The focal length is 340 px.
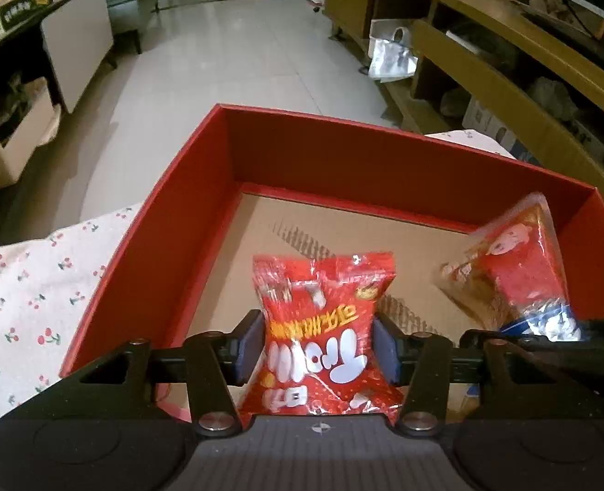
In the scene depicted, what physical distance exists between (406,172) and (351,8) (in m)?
1.024

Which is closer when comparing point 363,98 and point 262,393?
point 262,393

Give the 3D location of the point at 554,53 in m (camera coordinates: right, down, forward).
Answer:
(0.287, -0.222, 0.270)

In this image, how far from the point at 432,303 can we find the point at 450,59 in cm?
46.6

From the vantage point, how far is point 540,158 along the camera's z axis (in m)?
0.341

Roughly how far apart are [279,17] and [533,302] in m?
1.794

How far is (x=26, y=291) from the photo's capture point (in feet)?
0.618

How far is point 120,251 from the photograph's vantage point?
137mm

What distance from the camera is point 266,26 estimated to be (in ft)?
4.459

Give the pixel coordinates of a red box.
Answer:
(146, 224)

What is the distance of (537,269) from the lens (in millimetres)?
137

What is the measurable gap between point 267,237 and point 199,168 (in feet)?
0.213

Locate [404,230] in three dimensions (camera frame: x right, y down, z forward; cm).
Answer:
(7.3, -1.1, 24.0)

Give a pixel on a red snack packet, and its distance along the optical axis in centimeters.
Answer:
(321, 321), 14.0 centimeters

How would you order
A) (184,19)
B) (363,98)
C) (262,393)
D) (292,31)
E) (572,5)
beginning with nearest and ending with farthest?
(262,393), (572,5), (363,98), (292,31), (184,19)

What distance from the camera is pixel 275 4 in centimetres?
167.7

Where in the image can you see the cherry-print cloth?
[17, 298]

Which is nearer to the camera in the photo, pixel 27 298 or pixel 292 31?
pixel 27 298

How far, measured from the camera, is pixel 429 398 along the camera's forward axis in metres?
0.067

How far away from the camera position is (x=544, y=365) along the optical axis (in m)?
0.071
